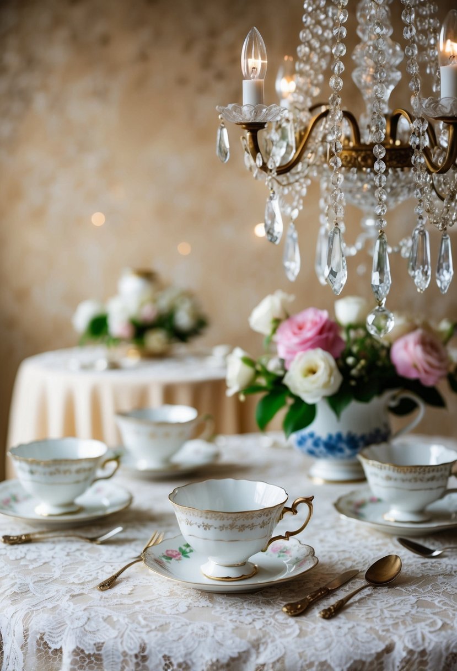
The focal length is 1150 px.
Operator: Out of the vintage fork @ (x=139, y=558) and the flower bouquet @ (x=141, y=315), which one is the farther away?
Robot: the flower bouquet
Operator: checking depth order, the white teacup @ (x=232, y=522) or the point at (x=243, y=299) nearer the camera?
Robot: the white teacup @ (x=232, y=522)
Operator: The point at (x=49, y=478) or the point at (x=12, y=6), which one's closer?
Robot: the point at (x=49, y=478)
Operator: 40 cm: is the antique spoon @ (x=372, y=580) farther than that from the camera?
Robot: yes
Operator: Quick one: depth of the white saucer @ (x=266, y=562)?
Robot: 101.3 cm
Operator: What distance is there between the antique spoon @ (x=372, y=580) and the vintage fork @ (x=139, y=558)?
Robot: 21.0 cm
